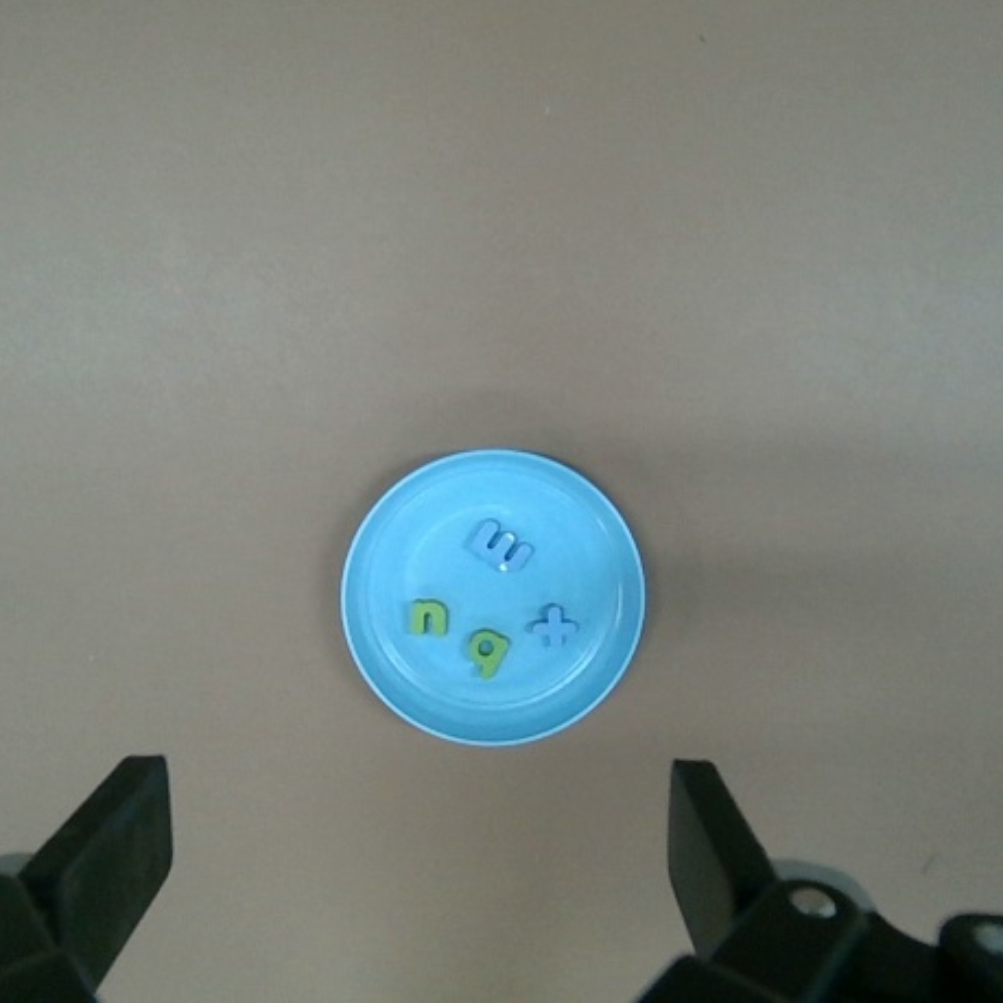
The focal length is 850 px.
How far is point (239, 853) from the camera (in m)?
0.600
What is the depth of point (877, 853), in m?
0.618
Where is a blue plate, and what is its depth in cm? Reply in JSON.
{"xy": [492, 604], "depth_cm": 57.6}
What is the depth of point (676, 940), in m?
0.620
